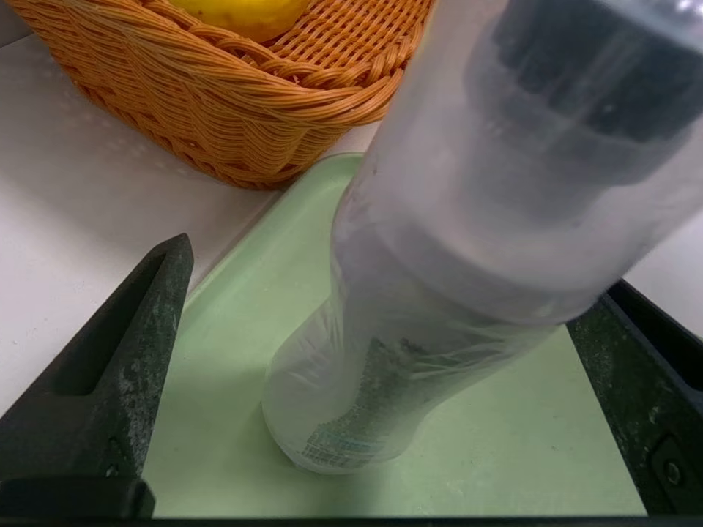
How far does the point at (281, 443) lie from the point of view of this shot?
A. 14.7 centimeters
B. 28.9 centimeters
A. 14.7 centimeters
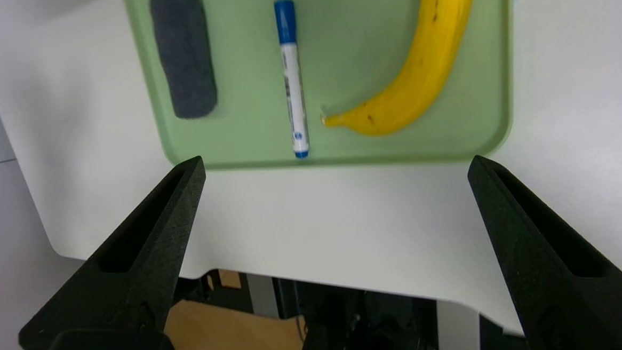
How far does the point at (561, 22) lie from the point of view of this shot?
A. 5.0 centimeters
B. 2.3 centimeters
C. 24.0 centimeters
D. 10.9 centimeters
C. 24.0 centimeters
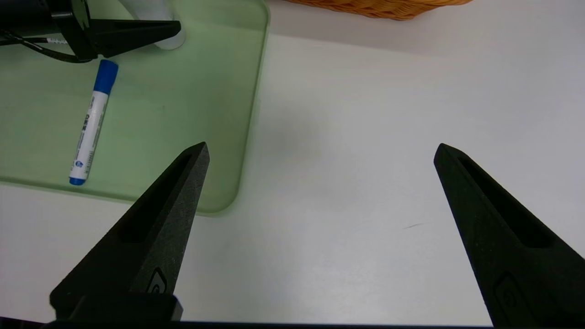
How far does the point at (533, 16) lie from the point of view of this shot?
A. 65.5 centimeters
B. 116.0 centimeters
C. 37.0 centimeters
C. 37.0 centimeters
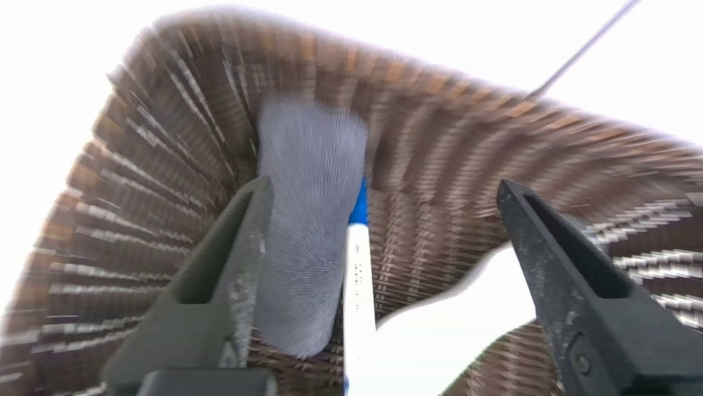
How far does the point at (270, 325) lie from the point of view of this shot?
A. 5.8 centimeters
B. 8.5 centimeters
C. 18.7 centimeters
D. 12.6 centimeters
C. 18.7 centimeters
